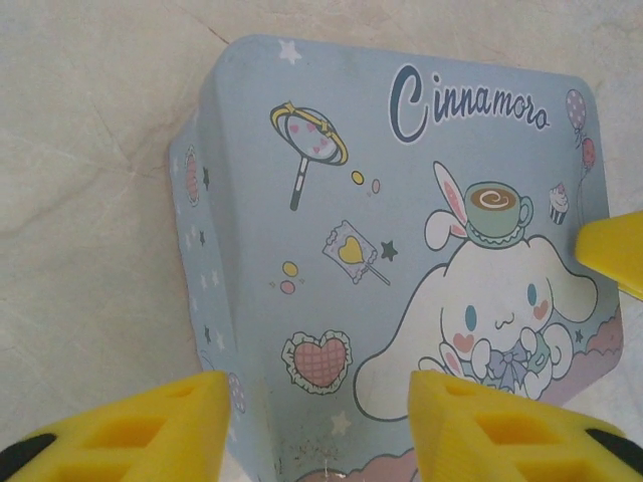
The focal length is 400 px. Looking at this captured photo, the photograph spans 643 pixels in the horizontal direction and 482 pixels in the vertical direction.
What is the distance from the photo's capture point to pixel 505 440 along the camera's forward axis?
0.072 metres

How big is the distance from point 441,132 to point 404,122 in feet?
0.050

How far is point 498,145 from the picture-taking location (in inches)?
5.31

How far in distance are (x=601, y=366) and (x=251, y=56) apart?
0.182 m

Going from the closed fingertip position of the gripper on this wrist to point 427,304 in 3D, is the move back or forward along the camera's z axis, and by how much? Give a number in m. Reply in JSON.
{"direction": "forward", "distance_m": 0.021}

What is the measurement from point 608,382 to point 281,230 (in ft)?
1.176

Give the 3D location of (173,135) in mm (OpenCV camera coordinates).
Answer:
(-55, -42, 153)

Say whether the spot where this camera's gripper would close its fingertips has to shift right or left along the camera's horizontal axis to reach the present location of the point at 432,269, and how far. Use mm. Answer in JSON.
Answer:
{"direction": "right", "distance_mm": 33}

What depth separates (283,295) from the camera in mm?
90

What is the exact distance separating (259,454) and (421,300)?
0.059m

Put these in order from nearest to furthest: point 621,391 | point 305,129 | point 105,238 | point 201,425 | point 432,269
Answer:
point 201,425 → point 305,129 → point 432,269 → point 105,238 → point 621,391

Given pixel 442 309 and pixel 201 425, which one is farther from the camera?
pixel 442 309

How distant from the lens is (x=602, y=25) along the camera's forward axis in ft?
1.157

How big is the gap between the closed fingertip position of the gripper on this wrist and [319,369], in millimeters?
5

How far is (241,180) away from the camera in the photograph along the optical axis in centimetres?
8.7

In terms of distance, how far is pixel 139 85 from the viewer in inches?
5.81

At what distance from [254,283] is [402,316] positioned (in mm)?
45

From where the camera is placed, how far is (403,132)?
0.112 meters

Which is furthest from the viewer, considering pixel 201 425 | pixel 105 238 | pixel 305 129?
pixel 105 238

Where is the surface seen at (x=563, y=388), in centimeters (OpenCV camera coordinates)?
(9.4, 5.6, 14.9)

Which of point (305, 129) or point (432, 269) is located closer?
point (305, 129)

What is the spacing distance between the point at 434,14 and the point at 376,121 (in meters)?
0.175

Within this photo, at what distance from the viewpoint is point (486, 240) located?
12.9 cm

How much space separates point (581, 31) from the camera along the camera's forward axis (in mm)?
333

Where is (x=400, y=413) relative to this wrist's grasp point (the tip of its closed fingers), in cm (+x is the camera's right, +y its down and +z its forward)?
(2.2, 1.1, 1.4)

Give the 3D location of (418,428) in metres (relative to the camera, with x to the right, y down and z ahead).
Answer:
(0.023, 0.041, 0.087)

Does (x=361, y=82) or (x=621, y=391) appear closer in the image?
(x=361, y=82)
